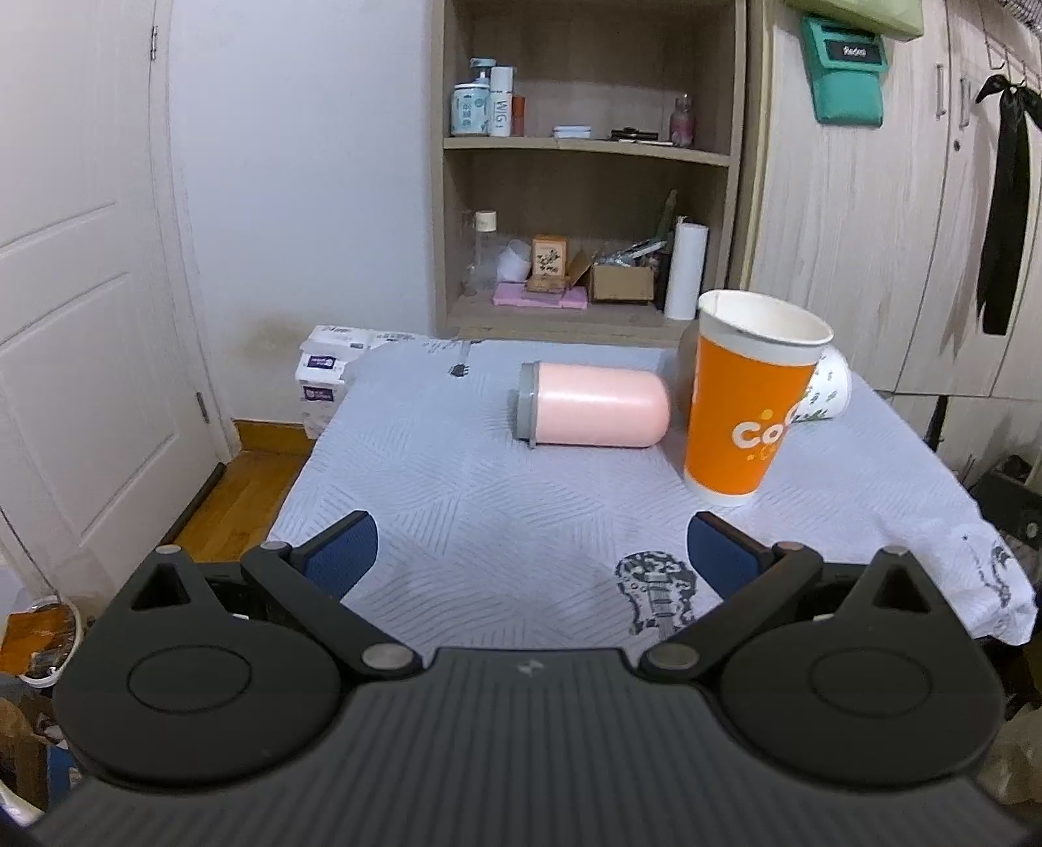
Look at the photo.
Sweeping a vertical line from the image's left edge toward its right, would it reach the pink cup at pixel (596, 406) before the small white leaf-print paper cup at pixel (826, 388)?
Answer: Yes.
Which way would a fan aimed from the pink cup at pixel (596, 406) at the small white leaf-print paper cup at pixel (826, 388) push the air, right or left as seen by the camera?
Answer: Right.
